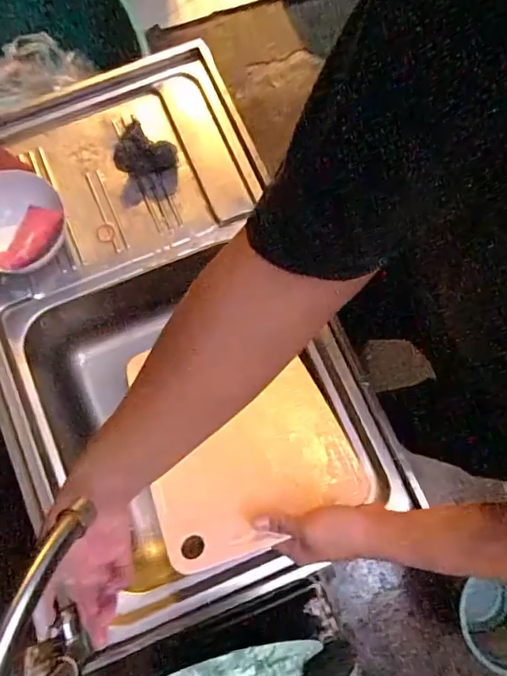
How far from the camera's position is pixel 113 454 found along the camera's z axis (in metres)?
0.368

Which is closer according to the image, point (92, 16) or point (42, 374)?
point (42, 374)

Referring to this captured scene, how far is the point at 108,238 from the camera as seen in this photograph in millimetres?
727

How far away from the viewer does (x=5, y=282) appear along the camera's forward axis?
691 mm

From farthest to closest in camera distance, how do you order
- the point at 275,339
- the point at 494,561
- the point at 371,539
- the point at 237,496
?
the point at 237,496 > the point at 371,539 > the point at 494,561 > the point at 275,339

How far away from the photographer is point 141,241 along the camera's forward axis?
0.735m

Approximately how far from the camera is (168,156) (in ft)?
2.446

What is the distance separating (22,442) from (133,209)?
1.225 feet

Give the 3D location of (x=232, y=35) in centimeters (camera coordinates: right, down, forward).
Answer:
(-8.3, -105.9, 178.1)

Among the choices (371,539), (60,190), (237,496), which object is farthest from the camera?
(60,190)

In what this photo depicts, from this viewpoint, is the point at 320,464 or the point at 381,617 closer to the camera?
the point at 320,464

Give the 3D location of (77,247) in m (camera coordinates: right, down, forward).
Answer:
(-0.262, -0.133, 0.714)

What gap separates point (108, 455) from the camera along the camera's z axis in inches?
14.51

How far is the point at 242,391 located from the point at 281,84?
1632 mm

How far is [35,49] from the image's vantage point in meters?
1.117

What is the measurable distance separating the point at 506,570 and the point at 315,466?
8.65 inches

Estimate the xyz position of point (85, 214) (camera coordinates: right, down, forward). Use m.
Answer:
(-0.251, -0.181, 0.720)

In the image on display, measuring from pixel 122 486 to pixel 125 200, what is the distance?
0.486 metres

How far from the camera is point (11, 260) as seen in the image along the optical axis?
0.641 m

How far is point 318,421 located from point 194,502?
6.97 inches

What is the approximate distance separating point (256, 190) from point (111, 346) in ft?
1.149

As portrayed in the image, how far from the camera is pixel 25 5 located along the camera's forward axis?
112.5 cm
